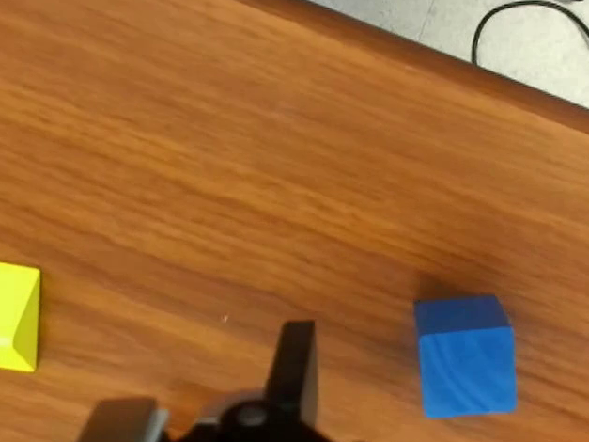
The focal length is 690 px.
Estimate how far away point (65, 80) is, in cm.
21.8
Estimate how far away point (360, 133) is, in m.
0.22
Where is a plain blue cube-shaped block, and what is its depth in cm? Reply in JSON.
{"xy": [466, 370], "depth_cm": 21.1}
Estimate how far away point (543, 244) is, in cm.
23.2
